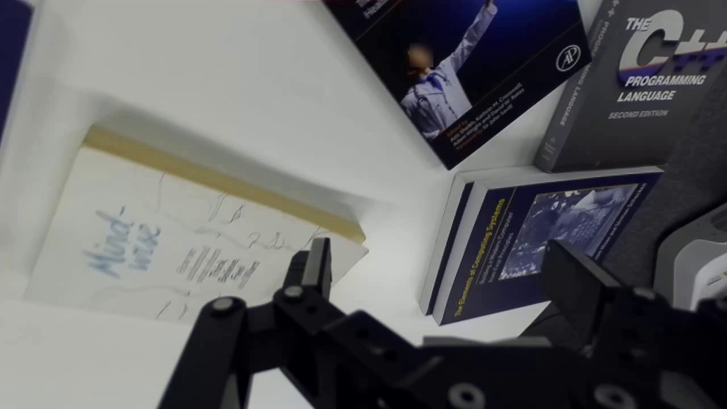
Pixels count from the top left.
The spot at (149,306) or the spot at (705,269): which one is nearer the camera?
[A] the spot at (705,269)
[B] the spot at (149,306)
B
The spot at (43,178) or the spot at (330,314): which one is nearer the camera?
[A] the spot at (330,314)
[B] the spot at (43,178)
A
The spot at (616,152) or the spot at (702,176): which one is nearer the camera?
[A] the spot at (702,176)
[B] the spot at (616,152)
B
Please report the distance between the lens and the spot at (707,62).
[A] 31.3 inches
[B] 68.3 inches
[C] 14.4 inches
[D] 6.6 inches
C
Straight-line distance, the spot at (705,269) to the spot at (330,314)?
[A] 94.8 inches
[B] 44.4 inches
A
